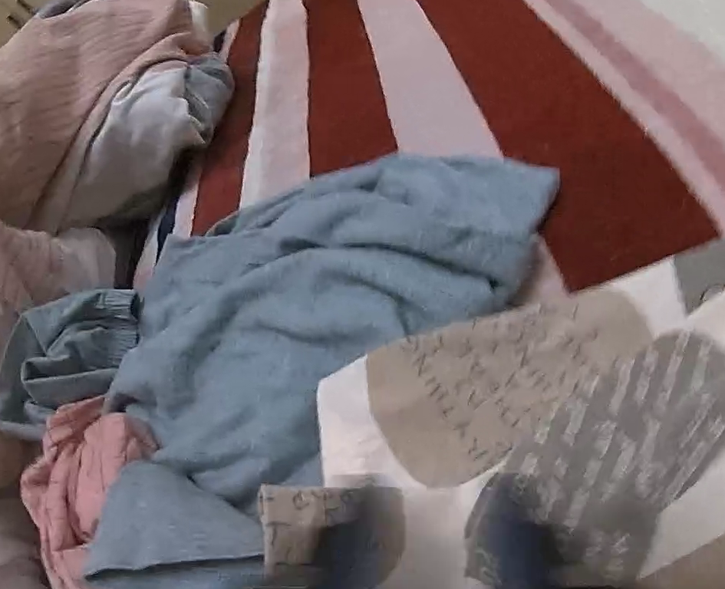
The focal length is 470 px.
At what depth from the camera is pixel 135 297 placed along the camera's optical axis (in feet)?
1.118

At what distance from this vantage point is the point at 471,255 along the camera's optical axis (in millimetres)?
184

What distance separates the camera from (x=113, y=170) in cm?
43.6

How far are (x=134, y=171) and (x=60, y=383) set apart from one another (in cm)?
25.4

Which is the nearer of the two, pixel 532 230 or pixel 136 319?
pixel 532 230

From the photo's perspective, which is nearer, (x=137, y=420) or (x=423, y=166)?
(x=137, y=420)

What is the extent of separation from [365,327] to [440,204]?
0.071 metres

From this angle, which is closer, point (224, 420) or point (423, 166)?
point (224, 420)

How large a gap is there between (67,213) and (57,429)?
29.7 cm

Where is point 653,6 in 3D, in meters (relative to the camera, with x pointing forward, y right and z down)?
(0.232, 0.183, -0.210)

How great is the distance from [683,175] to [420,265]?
13.0 centimetres

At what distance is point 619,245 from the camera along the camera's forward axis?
0.178 meters

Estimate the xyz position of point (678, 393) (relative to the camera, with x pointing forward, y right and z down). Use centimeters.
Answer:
(13.1, 10.7, 3.1)

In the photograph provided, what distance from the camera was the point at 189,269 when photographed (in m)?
0.328

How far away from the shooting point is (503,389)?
0.163 m

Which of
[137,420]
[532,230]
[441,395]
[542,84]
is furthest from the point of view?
[542,84]

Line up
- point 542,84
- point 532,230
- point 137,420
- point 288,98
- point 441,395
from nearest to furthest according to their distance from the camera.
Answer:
1. point 441,395
2. point 532,230
3. point 137,420
4. point 542,84
5. point 288,98

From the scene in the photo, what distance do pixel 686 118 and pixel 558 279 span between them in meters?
0.116

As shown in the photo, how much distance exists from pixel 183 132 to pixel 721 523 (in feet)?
1.659

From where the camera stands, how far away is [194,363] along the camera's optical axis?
240mm

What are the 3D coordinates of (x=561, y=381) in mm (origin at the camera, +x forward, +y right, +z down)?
(157, 71, 31)

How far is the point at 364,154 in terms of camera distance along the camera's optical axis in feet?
1.049

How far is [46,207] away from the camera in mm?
413
